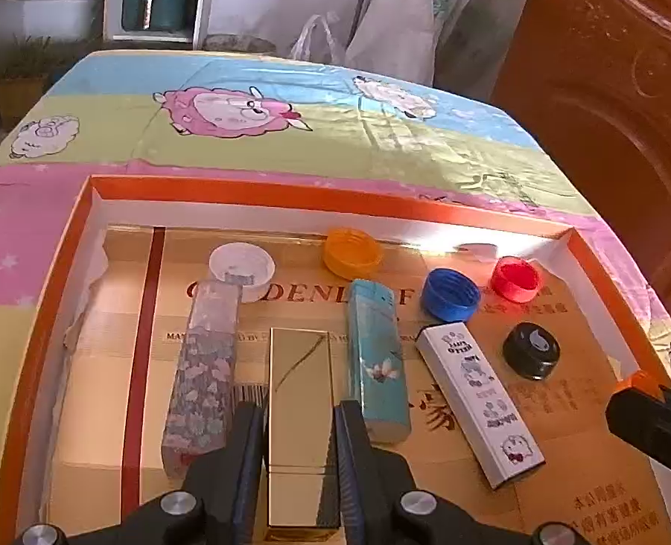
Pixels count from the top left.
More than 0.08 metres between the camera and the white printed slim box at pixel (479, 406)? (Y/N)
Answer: Y
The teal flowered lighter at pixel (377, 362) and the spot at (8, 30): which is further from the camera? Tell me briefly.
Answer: The spot at (8, 30), I'd say.
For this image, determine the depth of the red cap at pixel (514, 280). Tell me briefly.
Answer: I'd estimate 0.263 metres.
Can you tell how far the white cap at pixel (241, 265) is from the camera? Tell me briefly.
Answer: Roughly 0.207 metres from the viewpoint.
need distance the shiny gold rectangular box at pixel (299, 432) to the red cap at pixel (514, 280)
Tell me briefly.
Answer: They're about 0.194 metres apart.
